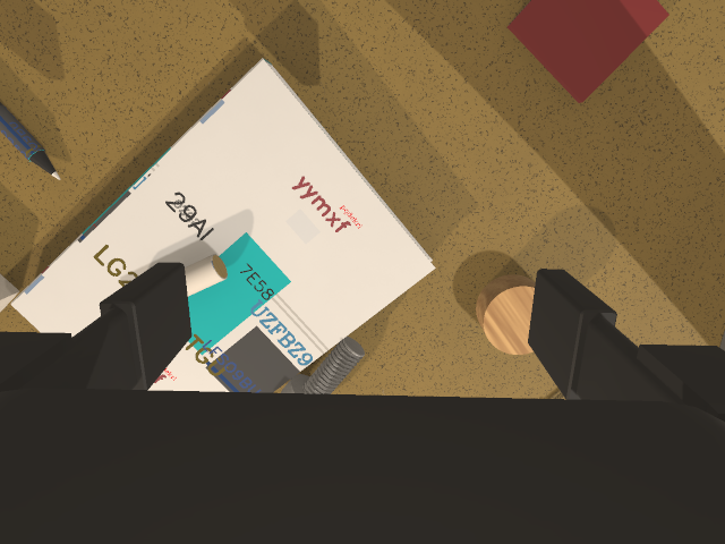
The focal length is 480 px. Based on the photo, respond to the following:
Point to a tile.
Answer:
[585,36]

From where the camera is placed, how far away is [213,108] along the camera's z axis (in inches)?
9.17

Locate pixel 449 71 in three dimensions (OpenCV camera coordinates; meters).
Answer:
(0.043, -0.100, 0.240)

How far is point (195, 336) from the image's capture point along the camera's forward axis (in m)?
0.268

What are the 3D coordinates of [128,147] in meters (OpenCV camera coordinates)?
(-0.125, -0.066, 0.256)

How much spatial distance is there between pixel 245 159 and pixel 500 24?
5.53 inches

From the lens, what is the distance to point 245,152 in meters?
0.238

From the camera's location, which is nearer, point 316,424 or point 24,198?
point 316,424

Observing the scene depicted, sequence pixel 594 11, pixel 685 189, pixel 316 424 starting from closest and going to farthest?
pixel 316 424 → pixel 594 11 → pixel 685 189

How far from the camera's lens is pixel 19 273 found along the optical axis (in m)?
0.279

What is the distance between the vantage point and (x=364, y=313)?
260mm

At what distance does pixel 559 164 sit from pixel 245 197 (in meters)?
0.163

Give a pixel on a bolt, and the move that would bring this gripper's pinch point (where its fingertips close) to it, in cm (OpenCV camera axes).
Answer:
(329, 370), offset (-1.7, 4.4, 11.7)

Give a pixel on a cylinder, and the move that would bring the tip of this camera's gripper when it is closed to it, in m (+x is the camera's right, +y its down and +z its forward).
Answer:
[506, 313], offset (0.077, 0.012, 0.103)

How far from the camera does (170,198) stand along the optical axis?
0.808 ft

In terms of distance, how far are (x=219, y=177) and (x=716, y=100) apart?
0.251 m

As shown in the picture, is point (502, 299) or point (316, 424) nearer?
point (316, 424)

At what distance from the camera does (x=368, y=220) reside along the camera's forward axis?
24.5cm

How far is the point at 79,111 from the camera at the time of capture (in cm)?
25.2

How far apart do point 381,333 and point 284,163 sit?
111mm

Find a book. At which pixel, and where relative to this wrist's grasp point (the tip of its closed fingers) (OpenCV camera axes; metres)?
(264, 232), offset (-0.050, -0.030, 0.101)
